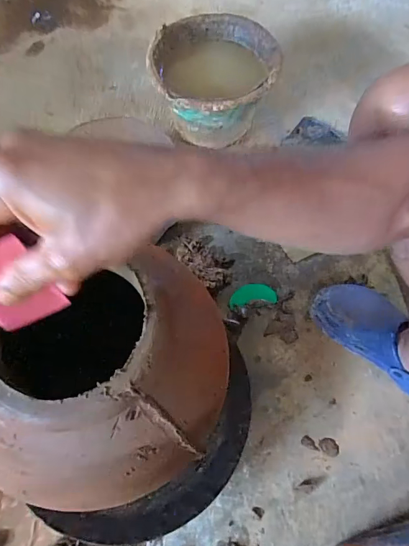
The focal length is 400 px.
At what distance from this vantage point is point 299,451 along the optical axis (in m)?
0.613

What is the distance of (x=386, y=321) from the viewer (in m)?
0.636

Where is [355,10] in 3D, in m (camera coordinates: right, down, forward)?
(0.395, -0.686, 1.048)

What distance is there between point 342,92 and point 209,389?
0.838 m

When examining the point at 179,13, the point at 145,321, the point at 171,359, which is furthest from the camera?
the point at 179,13

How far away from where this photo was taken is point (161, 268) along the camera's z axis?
0.359 metres

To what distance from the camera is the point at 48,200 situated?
206mm

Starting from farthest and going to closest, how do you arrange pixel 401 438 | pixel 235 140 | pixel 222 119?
pixel 235 140
pixel 222 119
pixel 401 438

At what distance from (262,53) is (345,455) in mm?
750

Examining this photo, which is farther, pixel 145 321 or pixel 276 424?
pixel 276 424

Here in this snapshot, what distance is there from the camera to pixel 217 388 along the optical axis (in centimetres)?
34.6

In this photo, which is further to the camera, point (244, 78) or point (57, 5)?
point (57, 5)

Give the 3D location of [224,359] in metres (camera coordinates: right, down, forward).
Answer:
(0.018, 0.078, 0.360)

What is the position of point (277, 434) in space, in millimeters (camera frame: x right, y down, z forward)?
(113, 250, 621)

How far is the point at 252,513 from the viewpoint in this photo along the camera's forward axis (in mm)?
576

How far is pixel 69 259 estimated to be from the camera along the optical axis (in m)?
0.217

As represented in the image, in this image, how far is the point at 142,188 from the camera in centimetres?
21.6

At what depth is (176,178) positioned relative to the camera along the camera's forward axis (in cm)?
22.2

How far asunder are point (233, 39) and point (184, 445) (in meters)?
0.805

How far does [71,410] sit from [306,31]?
3.505 feet

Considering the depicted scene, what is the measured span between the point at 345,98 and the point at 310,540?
0.871m

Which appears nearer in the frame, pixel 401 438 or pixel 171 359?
pixel 171 359

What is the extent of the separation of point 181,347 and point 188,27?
0.713 meters
